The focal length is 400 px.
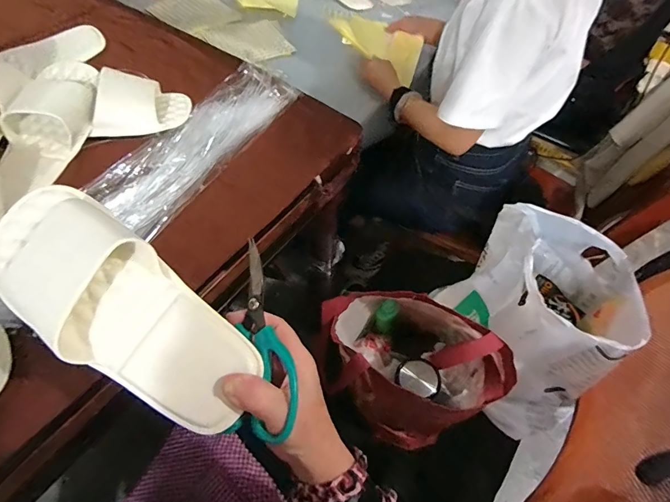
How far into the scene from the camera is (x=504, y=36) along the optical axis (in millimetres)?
555

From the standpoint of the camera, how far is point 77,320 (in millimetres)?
310

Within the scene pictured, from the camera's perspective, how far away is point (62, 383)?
15.89 inches

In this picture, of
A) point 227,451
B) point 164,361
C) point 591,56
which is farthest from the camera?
point 591,56

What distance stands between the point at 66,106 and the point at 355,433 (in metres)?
0.671

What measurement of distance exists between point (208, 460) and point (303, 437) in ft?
1.088

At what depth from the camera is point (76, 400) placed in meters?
0.408

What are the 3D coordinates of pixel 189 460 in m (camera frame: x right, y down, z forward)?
(-0.207, 0.298, 0.574)

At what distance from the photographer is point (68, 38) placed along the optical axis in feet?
2.058

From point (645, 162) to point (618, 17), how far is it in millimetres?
385

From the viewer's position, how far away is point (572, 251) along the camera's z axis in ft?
2.300

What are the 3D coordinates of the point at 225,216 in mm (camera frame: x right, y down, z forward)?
(-139, -44, 516)

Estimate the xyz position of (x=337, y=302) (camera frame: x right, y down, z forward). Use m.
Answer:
(0.004, 0.074, 0.573)

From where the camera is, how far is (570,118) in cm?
121.6

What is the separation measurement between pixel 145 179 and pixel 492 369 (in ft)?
1.799

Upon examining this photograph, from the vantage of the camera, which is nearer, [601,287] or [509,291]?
[509,291]

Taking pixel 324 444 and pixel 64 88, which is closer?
pixel 324 444

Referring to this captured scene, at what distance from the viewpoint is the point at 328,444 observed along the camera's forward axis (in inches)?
12.79

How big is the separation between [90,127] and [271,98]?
26.0cm

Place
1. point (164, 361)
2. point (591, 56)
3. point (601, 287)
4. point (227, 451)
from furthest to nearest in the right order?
1. point (591, 56)
2. point (601, 287)
3. point (227, 451)
4. point (164, 361)

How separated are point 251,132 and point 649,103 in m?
0.838

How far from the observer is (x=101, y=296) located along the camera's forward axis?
317mm
